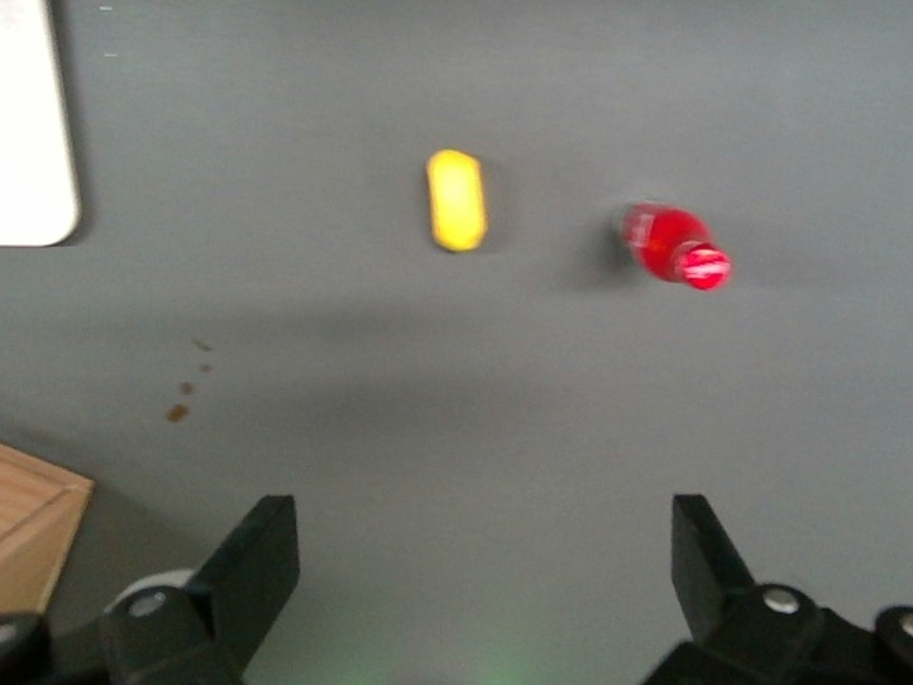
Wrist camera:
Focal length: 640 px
> Give your best guess for how wide the red cap is. Report lengths in centimeters. Leave out the unit.
2.9
> What's the z-distance of the red cap from the camera, in centimeters? Leave out the unit.
37.9
> Compute the depth of the bottle in camera coordinates. Report lengths in centimeters. Leave out the unit.
41.1
> Calculate the distance from the red cap @ (702, 270) to the bottle @ (672, 245). Report lengths in centimeters. Leave out the unit.
3.8
